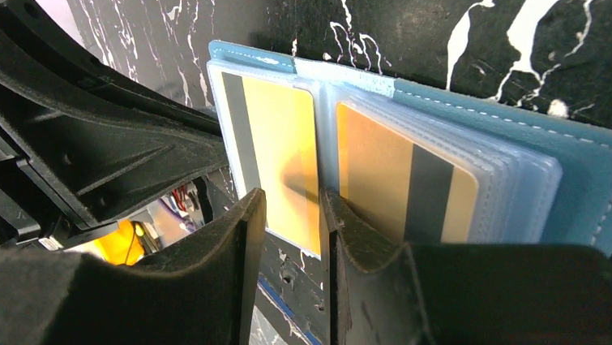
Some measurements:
Along the gripper's pointing direction, would the tan-orange card @ (280, 126) lie beyond a 4 centimeters advance? No
